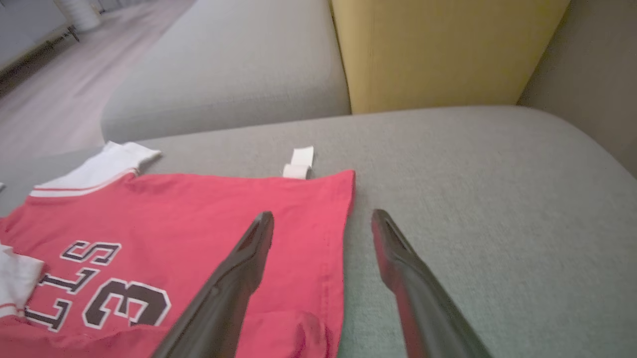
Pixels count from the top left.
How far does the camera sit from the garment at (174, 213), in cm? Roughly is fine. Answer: 25 cm
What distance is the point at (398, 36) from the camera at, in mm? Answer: 351 mm
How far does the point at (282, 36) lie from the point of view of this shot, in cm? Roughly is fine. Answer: 60 cm
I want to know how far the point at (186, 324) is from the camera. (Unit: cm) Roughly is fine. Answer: 6 cm
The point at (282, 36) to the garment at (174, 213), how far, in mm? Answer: 545 mm
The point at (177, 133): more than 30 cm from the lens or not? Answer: yes
